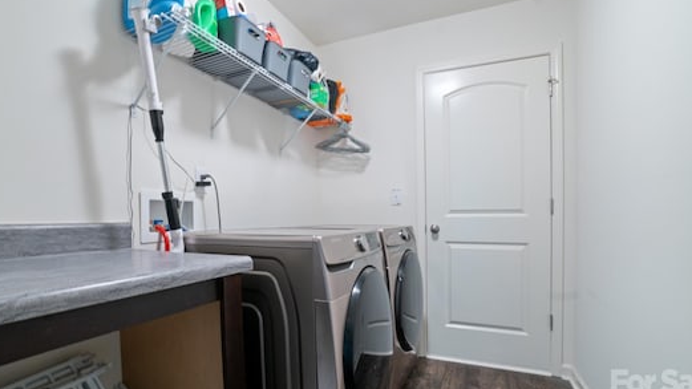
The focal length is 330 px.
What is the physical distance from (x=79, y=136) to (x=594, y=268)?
2.25m

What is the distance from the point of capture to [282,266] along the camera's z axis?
97 centimetres

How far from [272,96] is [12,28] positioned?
109cm

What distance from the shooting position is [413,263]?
1.88 m

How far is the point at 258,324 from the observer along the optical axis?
0.99 meters

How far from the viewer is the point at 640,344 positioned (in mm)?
1236

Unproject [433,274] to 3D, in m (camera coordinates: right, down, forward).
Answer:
(0.60, 0.56, 2.34)

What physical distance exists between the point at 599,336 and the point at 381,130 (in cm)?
173

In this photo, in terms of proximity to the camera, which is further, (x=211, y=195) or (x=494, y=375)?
(x=494, y=375)

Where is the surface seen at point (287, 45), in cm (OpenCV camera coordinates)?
(-40, -99, 224)

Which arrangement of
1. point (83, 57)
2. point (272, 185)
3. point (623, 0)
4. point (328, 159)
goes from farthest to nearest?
point (328, 159) → point (272, 185) → point (623, 0) → point (83, 57)

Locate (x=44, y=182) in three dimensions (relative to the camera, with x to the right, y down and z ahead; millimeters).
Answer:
(-853, -33, 874)

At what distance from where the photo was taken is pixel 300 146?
7.79 ft

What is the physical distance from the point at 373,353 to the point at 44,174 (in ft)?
3.85

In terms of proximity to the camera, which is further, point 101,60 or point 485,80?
point 485,80

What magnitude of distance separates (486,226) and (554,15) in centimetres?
135

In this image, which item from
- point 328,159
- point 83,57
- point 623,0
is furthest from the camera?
point 328,159

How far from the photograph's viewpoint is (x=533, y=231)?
2.15 meters

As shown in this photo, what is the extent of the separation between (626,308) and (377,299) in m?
0.98

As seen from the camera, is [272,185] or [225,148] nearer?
[225,148]

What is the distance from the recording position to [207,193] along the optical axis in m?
1.47

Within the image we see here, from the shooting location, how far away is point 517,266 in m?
2.17

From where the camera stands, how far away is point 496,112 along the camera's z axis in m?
2.27
